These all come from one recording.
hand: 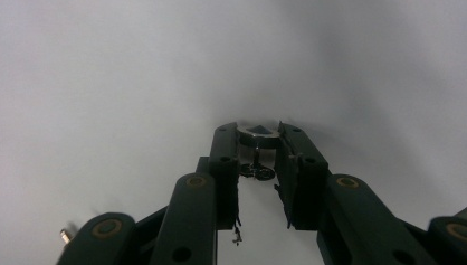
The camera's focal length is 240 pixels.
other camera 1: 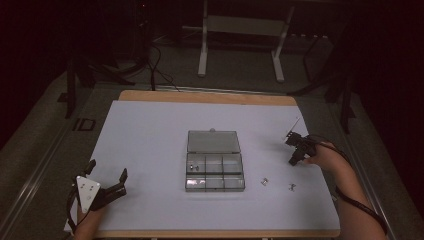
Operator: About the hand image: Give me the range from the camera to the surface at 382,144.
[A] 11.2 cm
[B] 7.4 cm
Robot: A
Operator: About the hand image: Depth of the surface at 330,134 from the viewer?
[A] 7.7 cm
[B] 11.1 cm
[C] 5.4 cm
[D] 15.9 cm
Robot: B
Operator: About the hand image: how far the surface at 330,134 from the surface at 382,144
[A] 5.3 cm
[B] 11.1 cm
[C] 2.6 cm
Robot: C
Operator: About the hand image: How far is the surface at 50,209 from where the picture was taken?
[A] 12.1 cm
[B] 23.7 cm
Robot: A
